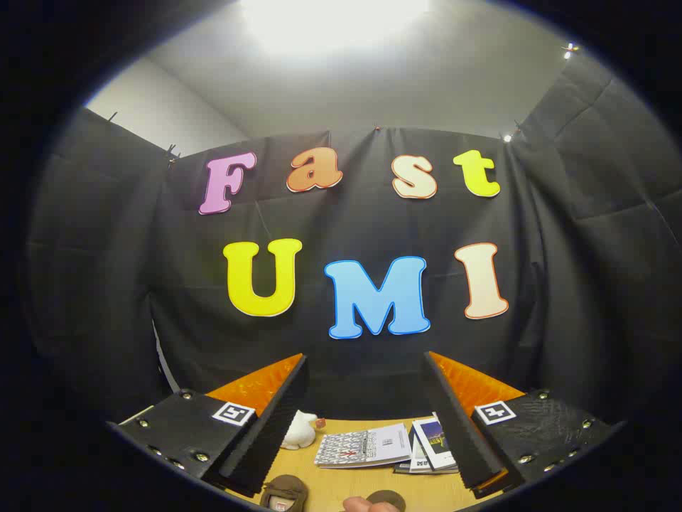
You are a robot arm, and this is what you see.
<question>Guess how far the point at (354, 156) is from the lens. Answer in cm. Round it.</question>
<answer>Estimated at 82 cm.</answer>
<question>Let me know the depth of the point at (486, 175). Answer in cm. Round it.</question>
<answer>Its depth is about 75 cm.</answer>
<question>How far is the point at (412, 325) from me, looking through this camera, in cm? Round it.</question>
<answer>It's roughly 68 cm from the lens.</answer>
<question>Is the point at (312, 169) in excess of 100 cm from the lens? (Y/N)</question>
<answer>N</answer>
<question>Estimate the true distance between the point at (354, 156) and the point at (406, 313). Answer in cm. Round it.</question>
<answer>They're about 69 cm apart.</answer>
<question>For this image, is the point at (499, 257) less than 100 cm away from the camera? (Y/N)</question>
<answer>Y</answer>
